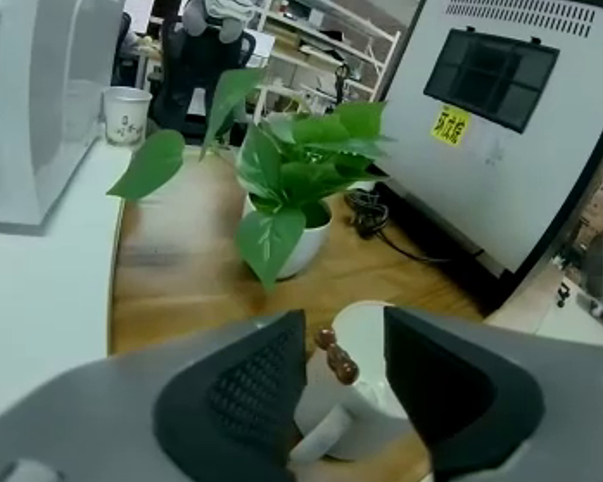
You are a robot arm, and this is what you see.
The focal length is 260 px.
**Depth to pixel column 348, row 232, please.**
16.9 inches

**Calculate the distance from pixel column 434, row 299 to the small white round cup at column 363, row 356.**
10.1 inches

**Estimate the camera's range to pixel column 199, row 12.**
35.3 inches

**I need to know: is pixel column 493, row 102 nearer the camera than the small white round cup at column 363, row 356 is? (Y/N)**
N

